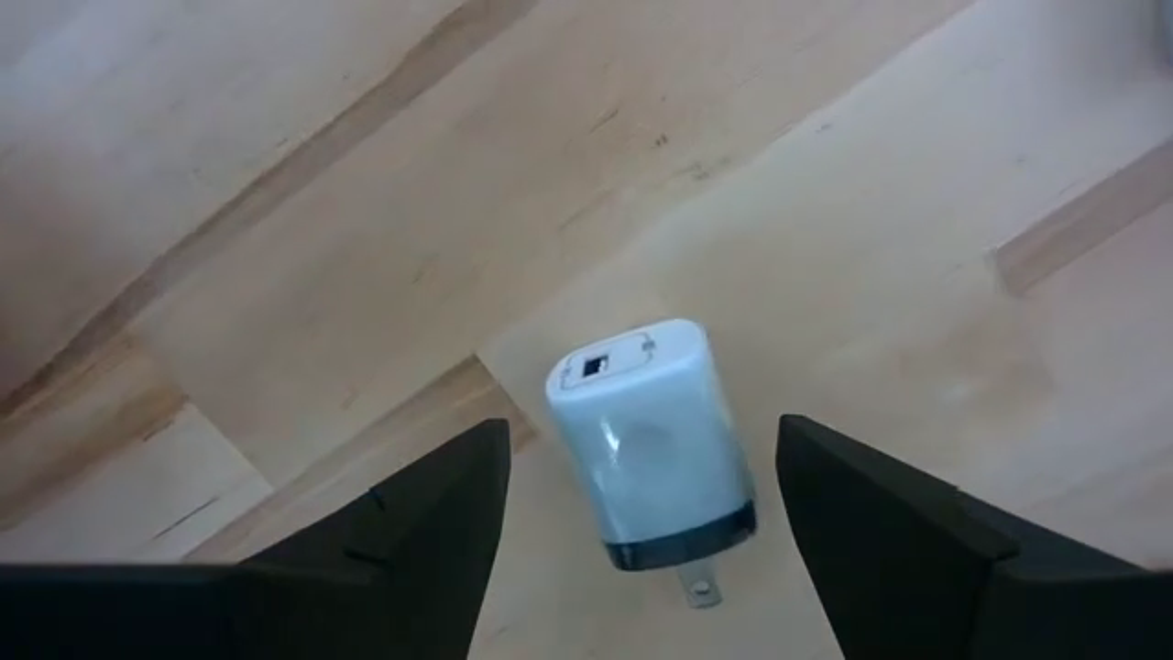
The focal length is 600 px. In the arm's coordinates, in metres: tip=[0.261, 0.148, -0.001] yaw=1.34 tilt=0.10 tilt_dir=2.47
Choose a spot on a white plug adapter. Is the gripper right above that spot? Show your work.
White plug adapter: at (655, 446)
Spot straight below the gripper: (646, 439)
Offset right in the image ~ 0.000 m
Offset up in the image ~ 0.006 m
Image right, in the arm's axes = (cos(yaw), sin(yaw)) = (cos(1.34), sin(1.34)) = (0.229, 0.973)
Image up, in the arm's axes = (-sin(yaw), cos(yaw)) = (-0.973, 0.229)
Move = offset right * image right + offset up * image up = 0.000 * (0.229, 0.973) + 0.006 * (-0.973, 0.229) = (-0.006, 0.001) m
New position = tip + move = (0.261, 0.148) + (-0.006, 0.001) = (0.255, 0.149) m
Distance to move = sqrt((-0.006)**2 + 0.001**2) = 0.006 m
Lined up (within 0.02 m)? 0.006 < 0.02, so yes
